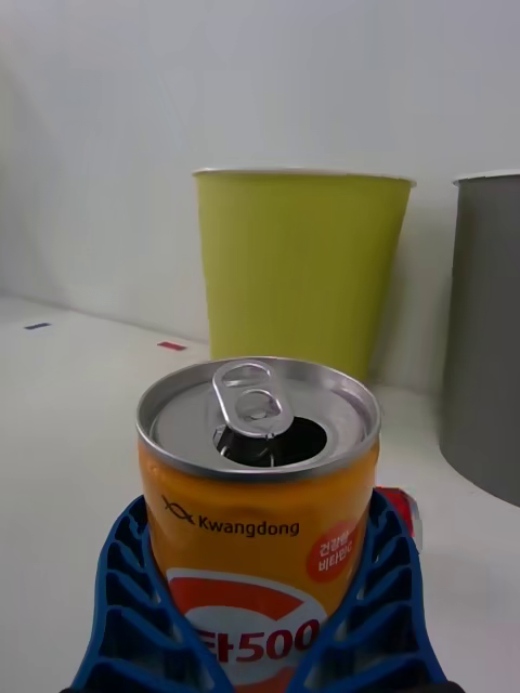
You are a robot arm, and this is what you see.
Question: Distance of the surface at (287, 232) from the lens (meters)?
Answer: 0.323 m

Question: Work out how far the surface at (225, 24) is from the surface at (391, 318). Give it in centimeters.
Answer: 39.5 cm

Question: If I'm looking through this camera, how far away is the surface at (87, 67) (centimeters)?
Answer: 62.2 cm

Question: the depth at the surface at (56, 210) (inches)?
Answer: 29.6 in

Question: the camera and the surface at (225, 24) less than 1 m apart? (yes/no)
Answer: Yes

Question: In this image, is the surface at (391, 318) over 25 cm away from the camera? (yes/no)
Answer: Yes

